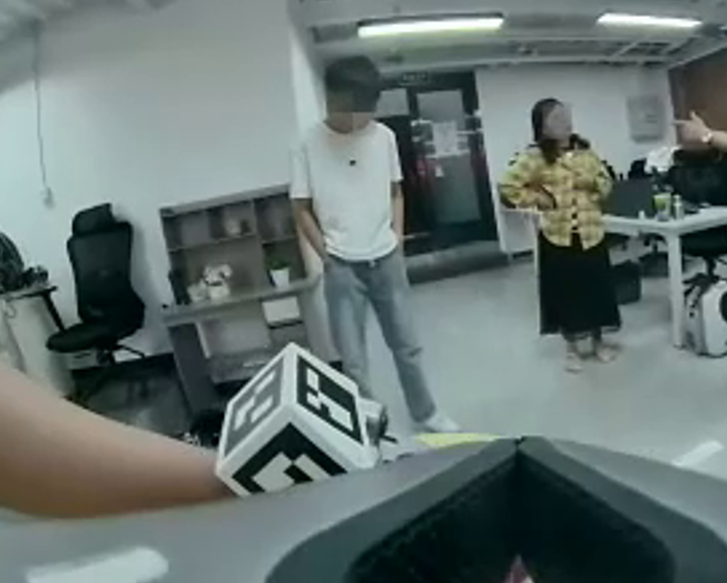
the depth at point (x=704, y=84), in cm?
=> 340.6 centimeters.
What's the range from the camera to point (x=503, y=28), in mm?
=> 3451 millimeters.
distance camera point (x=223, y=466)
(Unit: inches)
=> 9.1 inches.
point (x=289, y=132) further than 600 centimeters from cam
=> No.
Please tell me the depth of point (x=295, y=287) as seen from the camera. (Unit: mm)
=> 2430 millimeters.
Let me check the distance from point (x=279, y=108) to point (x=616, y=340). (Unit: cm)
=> 254.8 centimeters.
